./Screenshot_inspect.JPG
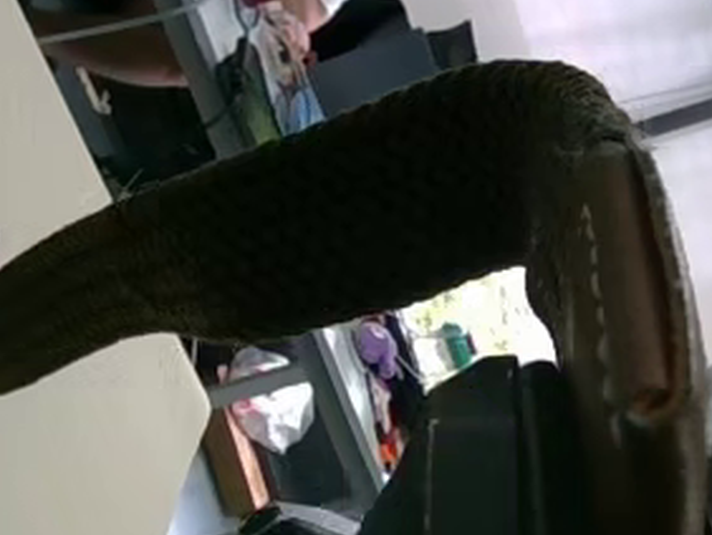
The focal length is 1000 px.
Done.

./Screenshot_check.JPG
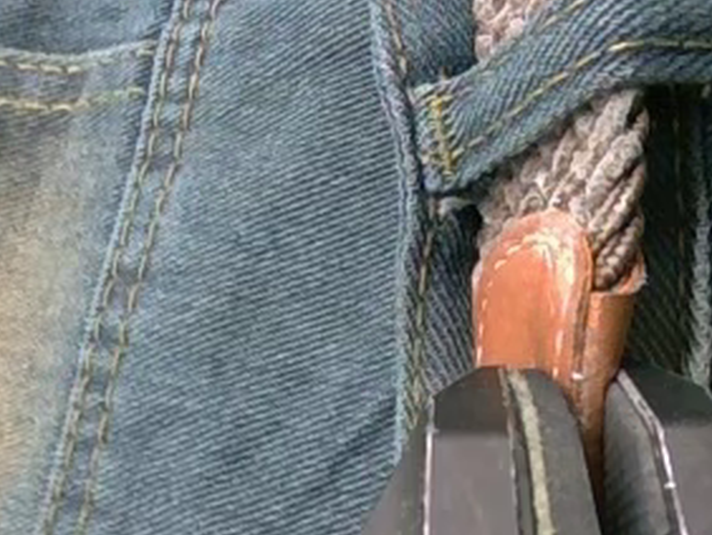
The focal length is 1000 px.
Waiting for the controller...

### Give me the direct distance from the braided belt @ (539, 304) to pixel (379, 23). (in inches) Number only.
2.2

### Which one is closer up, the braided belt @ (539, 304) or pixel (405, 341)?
braided belt @ (539, 304)

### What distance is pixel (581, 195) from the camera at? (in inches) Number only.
3.8

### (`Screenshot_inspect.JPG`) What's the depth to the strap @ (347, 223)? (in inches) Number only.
4.4

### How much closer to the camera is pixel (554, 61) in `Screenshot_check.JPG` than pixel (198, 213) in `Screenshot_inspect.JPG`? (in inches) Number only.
0.8

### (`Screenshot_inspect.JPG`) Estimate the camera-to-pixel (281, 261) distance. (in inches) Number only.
4.6

